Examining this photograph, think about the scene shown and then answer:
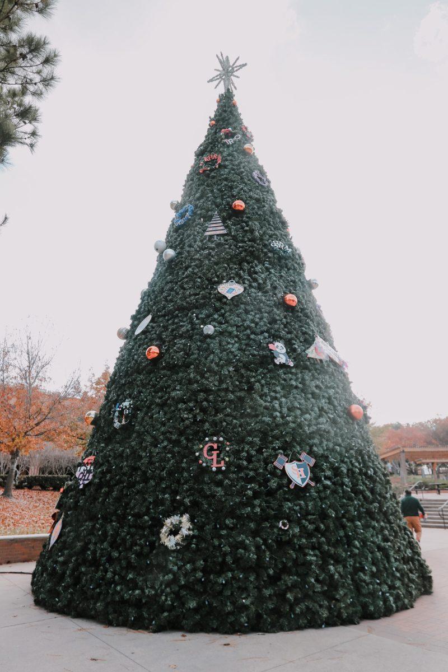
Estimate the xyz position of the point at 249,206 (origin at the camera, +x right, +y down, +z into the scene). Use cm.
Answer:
(40, -203, 634)

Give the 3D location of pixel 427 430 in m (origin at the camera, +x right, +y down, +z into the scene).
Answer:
(27.76, 12.87, 55.31)

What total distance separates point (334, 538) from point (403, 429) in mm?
59961

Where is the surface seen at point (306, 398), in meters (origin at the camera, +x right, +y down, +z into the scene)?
(1.00, 0.76, 4.93)

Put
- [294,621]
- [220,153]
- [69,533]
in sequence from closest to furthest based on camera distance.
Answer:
[294,621]
[69,533]
[220,153]

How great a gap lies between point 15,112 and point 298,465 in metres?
6.02

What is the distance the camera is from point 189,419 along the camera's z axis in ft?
15.4

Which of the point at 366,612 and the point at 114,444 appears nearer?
the point at 366,612

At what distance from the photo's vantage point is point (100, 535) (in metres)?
4.54

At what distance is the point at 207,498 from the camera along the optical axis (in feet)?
14.1

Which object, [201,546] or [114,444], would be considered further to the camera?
[114,444]

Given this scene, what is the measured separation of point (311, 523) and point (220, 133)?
646 cm

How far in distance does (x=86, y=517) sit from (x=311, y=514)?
8.68ft

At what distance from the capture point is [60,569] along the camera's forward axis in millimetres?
4676

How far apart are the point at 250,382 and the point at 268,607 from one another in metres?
2.27

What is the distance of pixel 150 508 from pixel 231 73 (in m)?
8.40

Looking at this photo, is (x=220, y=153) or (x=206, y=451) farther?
(x=220, y=153)

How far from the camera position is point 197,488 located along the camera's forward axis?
435 centimetres

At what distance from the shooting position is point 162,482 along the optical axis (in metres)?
4.46

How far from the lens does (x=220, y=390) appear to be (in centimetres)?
481

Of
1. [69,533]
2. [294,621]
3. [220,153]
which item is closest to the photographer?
[294,621]

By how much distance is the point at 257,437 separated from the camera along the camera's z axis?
14.8 feet

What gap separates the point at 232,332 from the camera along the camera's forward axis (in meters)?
5.17
